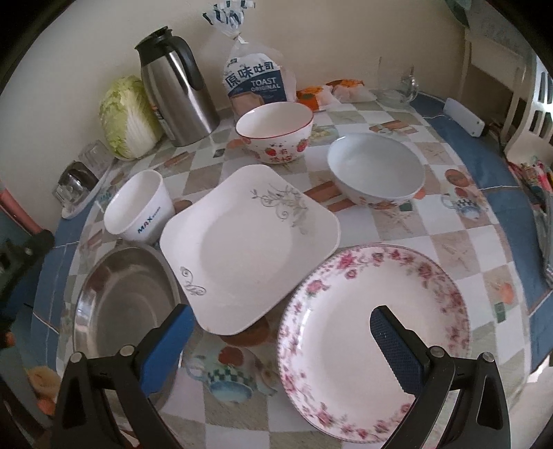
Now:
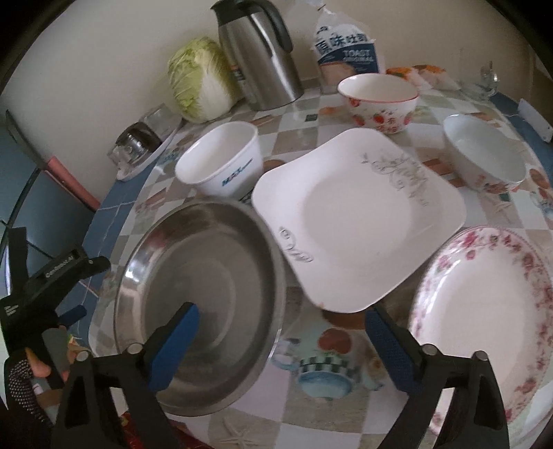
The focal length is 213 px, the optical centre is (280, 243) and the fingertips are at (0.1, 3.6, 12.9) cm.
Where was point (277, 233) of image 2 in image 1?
[178, 273]
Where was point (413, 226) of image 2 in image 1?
[292, 253]
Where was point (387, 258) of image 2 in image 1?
[266, 285]
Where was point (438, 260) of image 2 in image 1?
[306, 286]
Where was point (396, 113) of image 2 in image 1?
[286, 144]
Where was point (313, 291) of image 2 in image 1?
[202, 319]
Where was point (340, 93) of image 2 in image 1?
[238, 131]
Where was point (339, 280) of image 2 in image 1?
[224, 309]
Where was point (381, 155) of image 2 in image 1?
[268, 190]
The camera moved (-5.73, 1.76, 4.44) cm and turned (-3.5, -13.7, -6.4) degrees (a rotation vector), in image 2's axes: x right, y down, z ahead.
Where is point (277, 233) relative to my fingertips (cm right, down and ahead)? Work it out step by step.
In image 1: (178, 273)
Lens distortion: too large to triangulate
Depth by eye ≈ 18.8 cm
Right of the camera = (x - centre x) * depth / focal length = (277 - 280) * 18.8 / 213 = -0.3 cm
Down from the camera = (y - centre y) * depth / focal length = (233 - 243) * 18.8 / 213 = -0.9 cm
From the fingertips = (right, down, depth) - fingertips = (-0.3, -0.9, 18.8) - (0.1, 3.6, 12.9) = (-0.4, -4.5, 5.9) cm
Between the fingers? no
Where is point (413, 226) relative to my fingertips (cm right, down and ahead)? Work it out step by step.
In image 1: (292, 253)
Lens distortion: too large to triangulate
Depth by eye ≈ 16.5 cm
Right of the camera ≈ 12.1 cm
Down from the camera ≈ -1.6 cm
From the fingertips = (right, down, depth) - fingertips = (12.1, -1.6, 16.5) - (0.1, 3.6, 12.9) = (12.0, -5.2, 3.6) cm
Between the fingers? no
